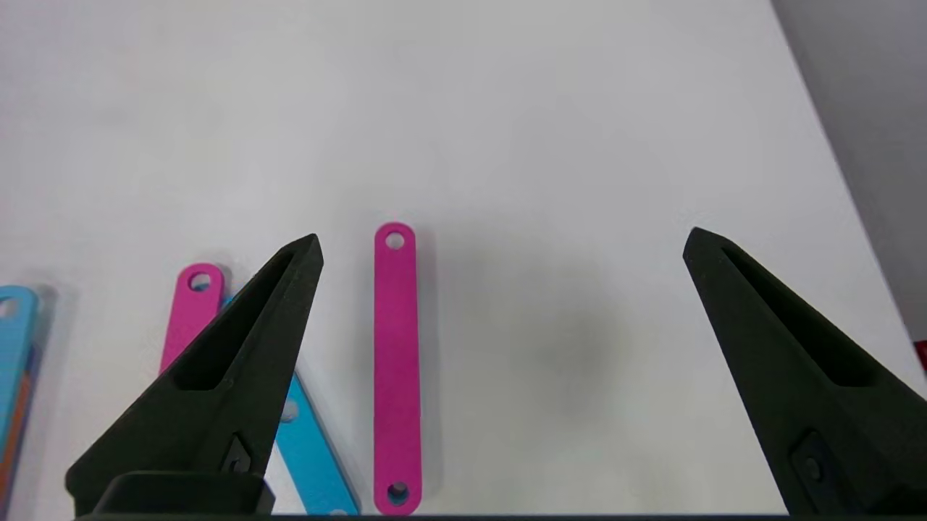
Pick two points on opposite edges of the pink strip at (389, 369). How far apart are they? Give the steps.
Physical size ≈ 1.9 cm
Opposite edges: (374, 369), (418, 369)
Apparent size = 418 − 374 = 44 px
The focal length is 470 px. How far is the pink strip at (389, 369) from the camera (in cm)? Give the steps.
Depth = focal length × physical size ÷ apparent size = 470 × 1.9 ÷ 44 = 20.3 cm
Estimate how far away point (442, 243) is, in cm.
24.5
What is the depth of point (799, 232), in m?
0.276
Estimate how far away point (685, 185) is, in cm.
27.7
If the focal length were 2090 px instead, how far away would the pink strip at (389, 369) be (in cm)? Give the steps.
Depth = focal length × physical size ÷ apparent size = 2090 × 1.9 ÷ 44 = 90.2 cm
